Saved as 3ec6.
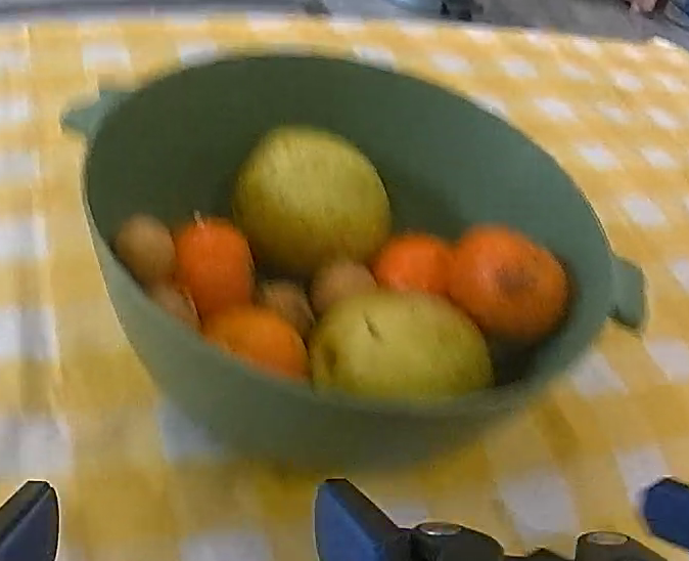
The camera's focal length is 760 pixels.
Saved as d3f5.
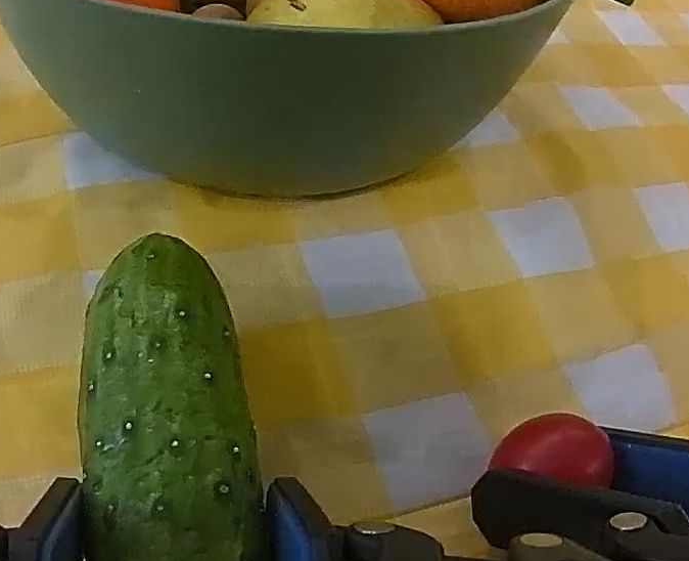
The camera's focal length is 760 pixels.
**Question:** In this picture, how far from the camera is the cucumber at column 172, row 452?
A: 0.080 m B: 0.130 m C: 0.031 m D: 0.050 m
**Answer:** B

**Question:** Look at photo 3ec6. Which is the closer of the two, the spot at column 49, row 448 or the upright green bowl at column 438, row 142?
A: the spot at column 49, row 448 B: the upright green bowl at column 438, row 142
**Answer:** A

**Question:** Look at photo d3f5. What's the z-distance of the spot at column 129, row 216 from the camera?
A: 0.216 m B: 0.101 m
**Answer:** A

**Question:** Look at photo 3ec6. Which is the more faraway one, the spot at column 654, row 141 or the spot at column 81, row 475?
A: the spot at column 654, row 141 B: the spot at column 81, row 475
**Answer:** A

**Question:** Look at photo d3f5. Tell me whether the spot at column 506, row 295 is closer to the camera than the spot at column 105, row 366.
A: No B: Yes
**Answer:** A

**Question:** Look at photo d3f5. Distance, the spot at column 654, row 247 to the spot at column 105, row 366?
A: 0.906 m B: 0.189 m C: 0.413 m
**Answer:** B

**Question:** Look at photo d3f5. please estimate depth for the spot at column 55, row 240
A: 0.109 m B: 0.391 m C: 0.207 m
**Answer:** C

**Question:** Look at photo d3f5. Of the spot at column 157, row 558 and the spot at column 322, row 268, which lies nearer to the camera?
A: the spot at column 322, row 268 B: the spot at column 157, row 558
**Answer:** B

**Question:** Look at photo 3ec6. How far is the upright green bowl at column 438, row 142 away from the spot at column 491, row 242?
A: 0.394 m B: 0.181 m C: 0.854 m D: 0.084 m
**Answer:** D

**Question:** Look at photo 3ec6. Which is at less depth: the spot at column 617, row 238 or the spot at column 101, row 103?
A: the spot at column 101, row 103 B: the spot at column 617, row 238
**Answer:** A

